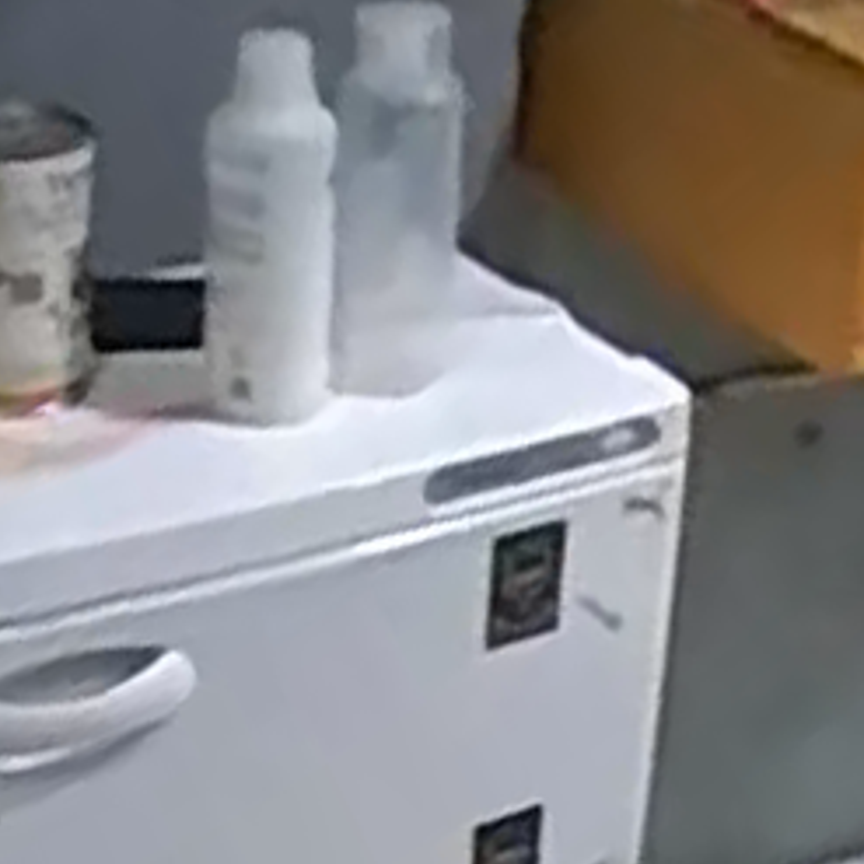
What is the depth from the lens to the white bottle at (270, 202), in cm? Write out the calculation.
Opposite edges: (270, 29), (270, 427)
True size parallel to the image plane ≈ 20.0 cm
Size in pixels = 427 - 29 = 398 px
Focal length ≈ 2380 px
Distance = focal length * true size / size in pixels = 2380 * 20.0 / 398 = 119.6 cm
